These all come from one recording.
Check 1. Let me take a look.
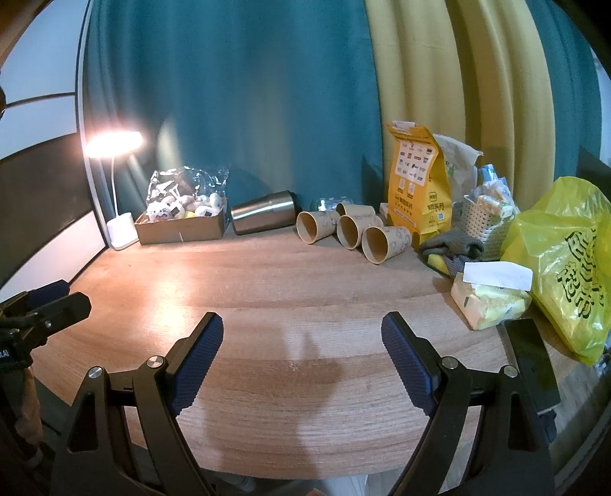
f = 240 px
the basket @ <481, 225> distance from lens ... 35.7 cm
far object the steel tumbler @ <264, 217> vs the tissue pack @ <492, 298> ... the steel tumbler
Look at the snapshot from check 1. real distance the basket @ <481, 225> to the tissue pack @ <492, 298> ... 17.8 cm
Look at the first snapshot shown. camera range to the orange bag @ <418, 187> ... 40.9 cm
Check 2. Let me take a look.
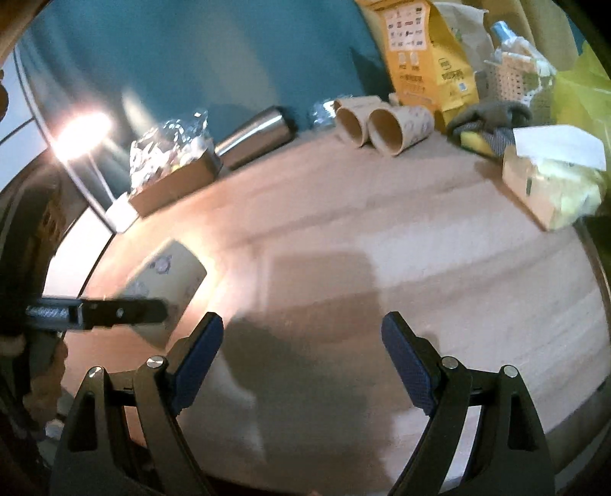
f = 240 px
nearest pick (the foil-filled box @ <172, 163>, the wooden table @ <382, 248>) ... the wooden table
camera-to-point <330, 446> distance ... 10.8 cm
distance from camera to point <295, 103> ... 45.4 cm
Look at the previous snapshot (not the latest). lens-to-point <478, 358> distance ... 21.8 cm
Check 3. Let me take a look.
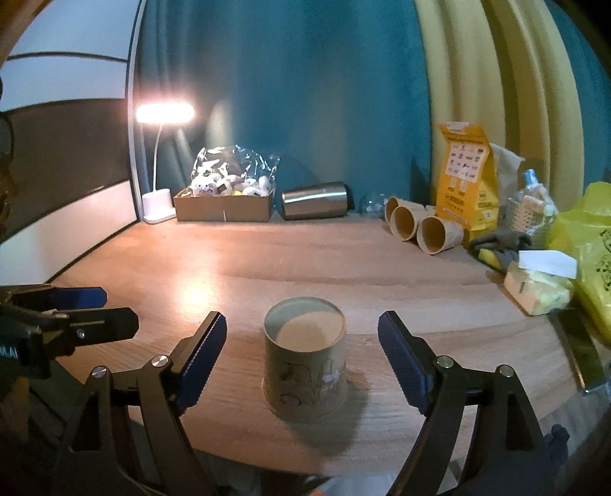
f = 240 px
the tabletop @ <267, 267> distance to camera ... 36.1 cm
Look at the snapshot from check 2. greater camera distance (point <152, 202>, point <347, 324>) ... point <152, 202>
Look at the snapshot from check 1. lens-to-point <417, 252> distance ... 45.0 cm
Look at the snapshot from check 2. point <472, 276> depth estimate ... 14.6 cm
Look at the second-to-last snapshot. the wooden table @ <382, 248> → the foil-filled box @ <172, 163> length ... 48.6 cm
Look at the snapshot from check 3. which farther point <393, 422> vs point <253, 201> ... point <253, 201>
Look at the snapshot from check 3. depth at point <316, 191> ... 54.1 cm
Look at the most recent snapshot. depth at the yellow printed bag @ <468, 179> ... 38.1 cm
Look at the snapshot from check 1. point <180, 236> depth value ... 53.7 cm
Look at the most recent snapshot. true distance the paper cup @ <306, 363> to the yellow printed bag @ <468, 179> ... 47.2 cm
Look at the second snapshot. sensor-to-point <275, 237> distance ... 26.3 cm
